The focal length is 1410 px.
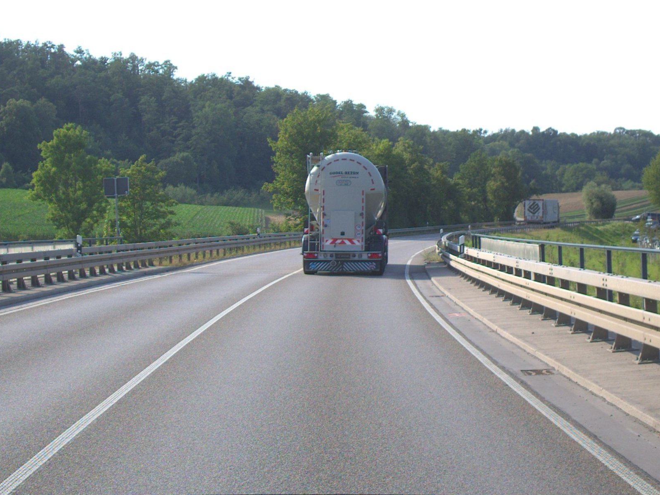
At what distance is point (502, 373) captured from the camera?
49.9 feet

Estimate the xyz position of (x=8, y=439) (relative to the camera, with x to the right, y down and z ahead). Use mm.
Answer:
(-2308, 1366, 10109)

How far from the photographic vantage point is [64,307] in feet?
82.4

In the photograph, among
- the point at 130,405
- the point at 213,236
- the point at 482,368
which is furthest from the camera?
the point at 213,236

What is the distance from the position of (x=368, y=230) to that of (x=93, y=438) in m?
32.4

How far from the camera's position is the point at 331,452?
9.63 meters

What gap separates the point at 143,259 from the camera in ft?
141

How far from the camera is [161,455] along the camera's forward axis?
9459mm

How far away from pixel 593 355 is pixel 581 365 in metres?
0.88

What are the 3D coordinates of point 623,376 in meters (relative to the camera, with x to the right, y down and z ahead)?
(2.85, 1.25, 13.82)

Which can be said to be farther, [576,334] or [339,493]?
[576,334]

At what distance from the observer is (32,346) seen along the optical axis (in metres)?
17.5

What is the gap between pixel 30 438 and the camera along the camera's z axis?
10205 millimetres

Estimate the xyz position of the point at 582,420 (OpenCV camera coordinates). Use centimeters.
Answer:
(204, 139, 1145)

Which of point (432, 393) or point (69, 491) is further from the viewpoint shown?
point (432, 393)

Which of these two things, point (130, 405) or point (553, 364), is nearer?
point (130, 405)

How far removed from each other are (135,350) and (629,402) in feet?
23.9

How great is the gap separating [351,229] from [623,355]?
89.1 ft

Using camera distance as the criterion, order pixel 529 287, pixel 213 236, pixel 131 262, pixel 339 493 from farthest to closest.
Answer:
pixel 213 236, pixel 131 262, pixel 529 287, pixel 339 493

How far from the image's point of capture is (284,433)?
10464 millimetres

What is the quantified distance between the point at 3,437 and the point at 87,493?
7.26ft

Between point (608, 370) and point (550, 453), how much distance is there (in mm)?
4839

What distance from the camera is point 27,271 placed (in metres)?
29.4
